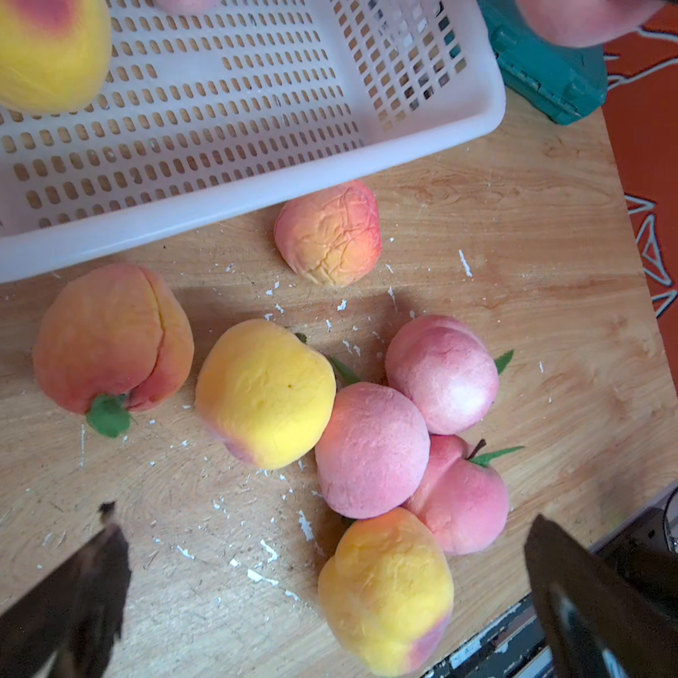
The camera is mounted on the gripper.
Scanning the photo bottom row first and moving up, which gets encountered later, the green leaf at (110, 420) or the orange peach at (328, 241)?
The orange peach.
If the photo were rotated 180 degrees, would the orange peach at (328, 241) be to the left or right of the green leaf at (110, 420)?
Left.
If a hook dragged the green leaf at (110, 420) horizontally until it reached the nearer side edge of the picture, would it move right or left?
Left.
